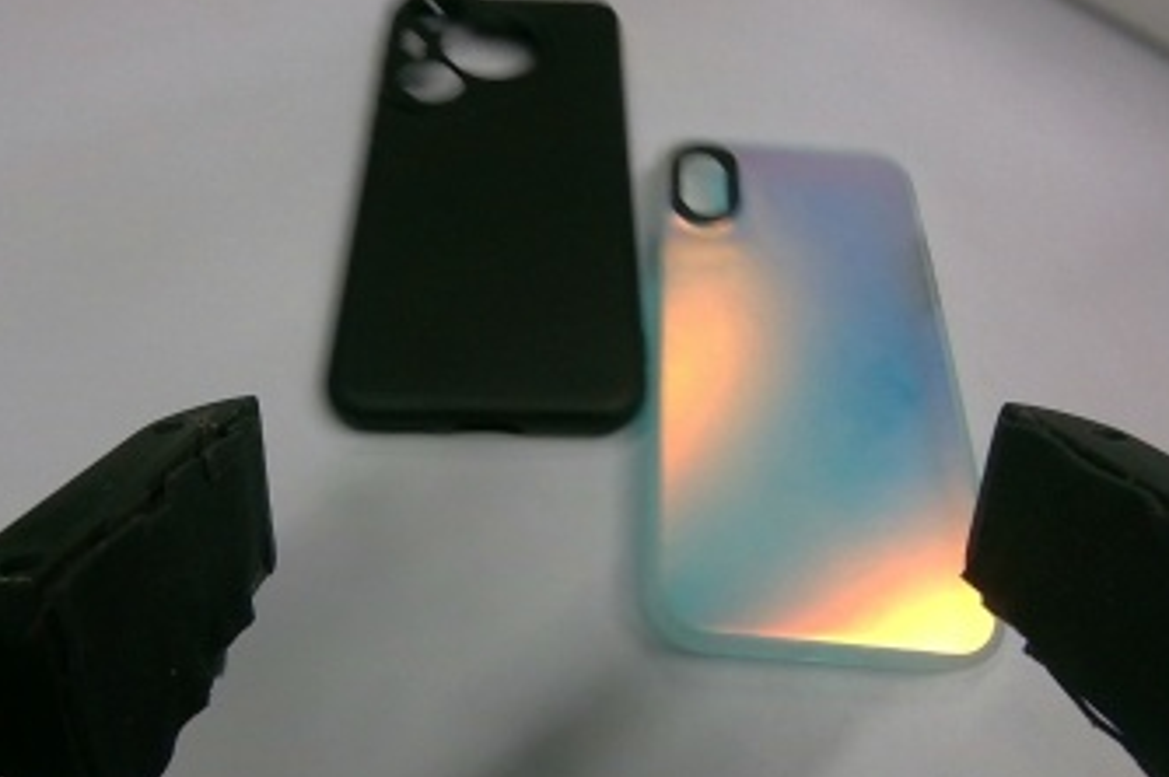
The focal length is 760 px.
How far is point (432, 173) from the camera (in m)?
0.210
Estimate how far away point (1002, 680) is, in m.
0.157
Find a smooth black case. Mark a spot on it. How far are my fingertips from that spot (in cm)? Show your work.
Where the fingertips would meet: at (614, 457), depth ≈ 11.4 cm
Smooth black case: at (491, 313), depth ≈ 18.8 cm
Ahead = object depth - fingertip depth = 18.8 - 11.4 = 7.4 cm
Right of the fingertips ≈ -2.4 cm
Down from the fingertips ≈ -3.1 cm
Straight-line distance = sqrt(ahead^2 + right^2 + down^2) = sqrt(7.4^2 + (-2.4)^2 + (-3.1)^2) = 8.4 cm
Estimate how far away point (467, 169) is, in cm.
21.1
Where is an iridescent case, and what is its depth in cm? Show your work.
Pixel: (813, 470)
Opposite edges: (657, 398), (961, 413)
Size in pixels = sqrt((961 - 657)^2 + (413 - 398)^2) = 304 px
Actual size ≈ 7.6 cm
Distance = focal length * actual size / size in pixels = 760 * 7.6 / 304 = 19.0 cm
